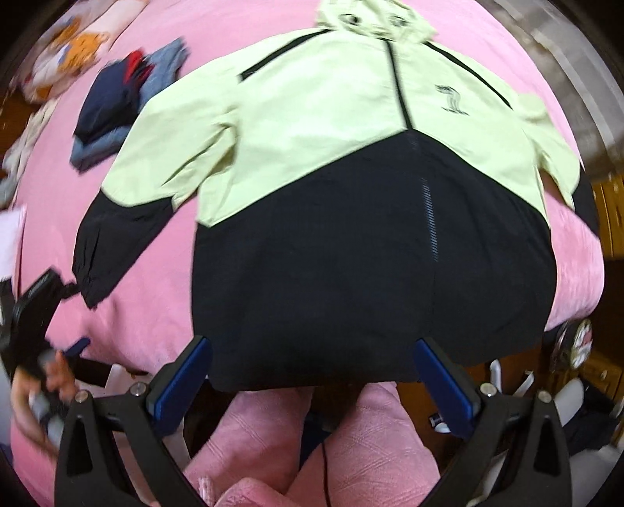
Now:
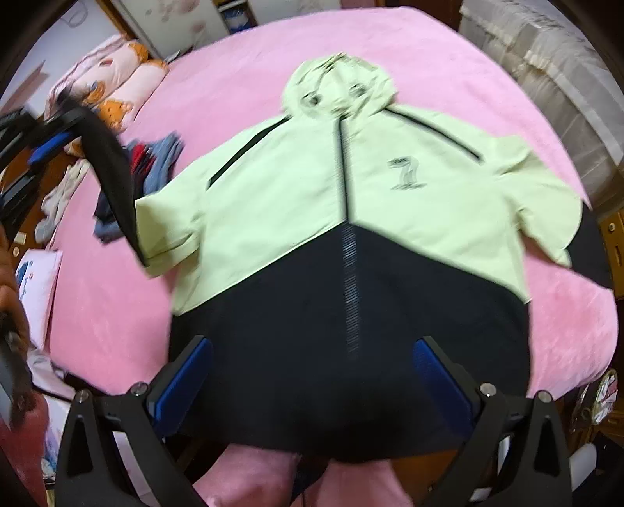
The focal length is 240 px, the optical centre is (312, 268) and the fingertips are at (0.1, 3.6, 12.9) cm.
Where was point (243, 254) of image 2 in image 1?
[300, 148]
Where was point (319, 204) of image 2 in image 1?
[380, 108]
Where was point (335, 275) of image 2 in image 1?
[408, 175]
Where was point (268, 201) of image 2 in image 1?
[323, 98]
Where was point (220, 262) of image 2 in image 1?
[269, 156]
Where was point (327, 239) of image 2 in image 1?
[394, 142]
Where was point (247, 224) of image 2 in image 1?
[301, 118]
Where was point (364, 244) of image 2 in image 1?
[429, 151]
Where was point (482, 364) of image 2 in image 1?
[526, 271]
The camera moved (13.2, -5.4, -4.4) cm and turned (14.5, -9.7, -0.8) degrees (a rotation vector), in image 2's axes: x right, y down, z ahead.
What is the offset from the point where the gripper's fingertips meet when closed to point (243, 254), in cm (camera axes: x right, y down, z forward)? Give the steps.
Match in image 1: (300, 148)
Lens distortion: small
With the camera's turn undone = (300, 148) rotated by (-14.5, 9.7, 0.8) degrees = (341, 216)
Shift in x = 341 − 243 = 98 px
Pixels from centre = 341 − 312 = 29 px
Depth = (focal length × move right − pixels from centre × move ahead) ÷ shift = (240 × 13.2 − 29 × (-4.4)) ÷ 98 = (3168 − (-127.6)) ÷ 98 = 3295.6 ÷ 98 = 33.6 cm
Right of the camera ≈ -10.0 cm
Down from the camera ≈ -2.0 cm
Offset = (right, down, depth) − fingertips = (-10.0, -2.0, 33.6) − (0.1, 3.6, 12.9) = (-10.1, -5.6, 20.7) cm
Between the fingers? no
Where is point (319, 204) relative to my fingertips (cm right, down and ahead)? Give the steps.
Match in image 1: (380, 108)
Lens distortion: too large to triangulate
Depth ≈ 33.4 cm
Right of the camera ≈ 1.0 cm
Down from the camera ≈ -9.2 cm
Offset = (right, down, depth) − fingertips = (1.0, -9.2, 33.4) − (0.1, 3.6, 12.9) = (0.9, -12.8, 20.5) cm
Between the fingers? no
